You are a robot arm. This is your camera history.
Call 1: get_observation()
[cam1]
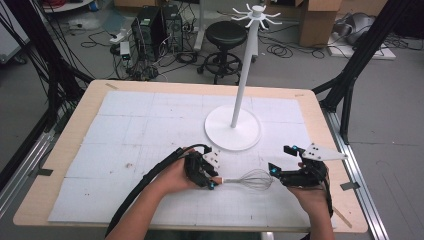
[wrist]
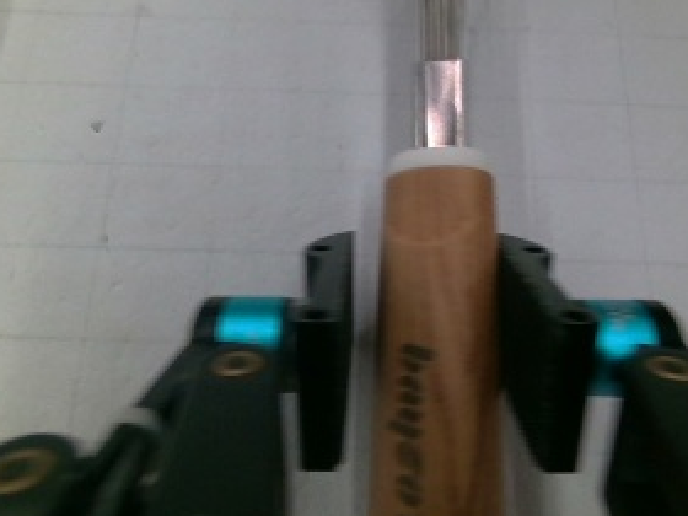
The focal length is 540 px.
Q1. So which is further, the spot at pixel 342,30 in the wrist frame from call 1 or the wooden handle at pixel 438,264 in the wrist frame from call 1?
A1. spot at pixel 342,30 in the wrist frame from call 1

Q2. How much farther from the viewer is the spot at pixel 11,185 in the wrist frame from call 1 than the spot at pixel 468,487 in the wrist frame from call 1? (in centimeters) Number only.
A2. 3.8

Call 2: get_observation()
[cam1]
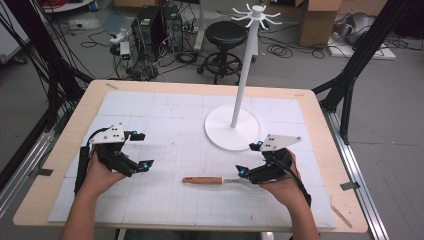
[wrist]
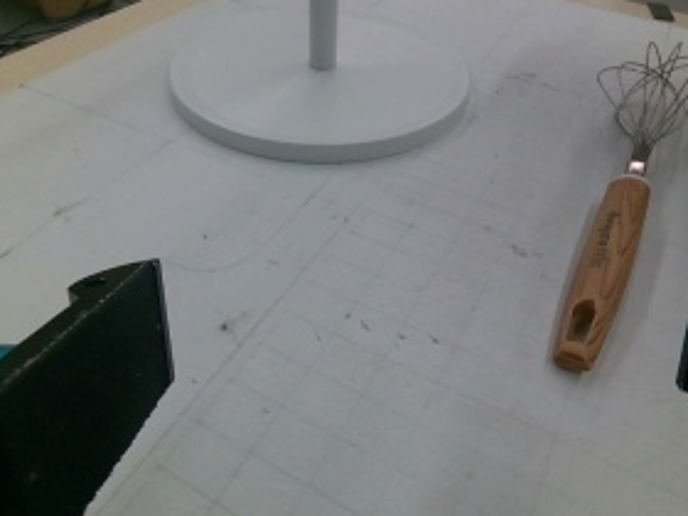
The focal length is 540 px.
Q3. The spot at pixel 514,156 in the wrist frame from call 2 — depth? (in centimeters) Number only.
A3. 32.6

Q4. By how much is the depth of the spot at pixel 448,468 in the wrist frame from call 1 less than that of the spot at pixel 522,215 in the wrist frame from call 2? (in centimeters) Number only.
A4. 20.5

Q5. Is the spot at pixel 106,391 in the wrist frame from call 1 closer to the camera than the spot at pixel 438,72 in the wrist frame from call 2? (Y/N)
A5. Y

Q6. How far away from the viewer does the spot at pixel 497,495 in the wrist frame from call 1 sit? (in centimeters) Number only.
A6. 7.9

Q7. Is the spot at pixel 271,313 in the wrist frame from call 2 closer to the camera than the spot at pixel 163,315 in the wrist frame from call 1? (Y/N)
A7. N

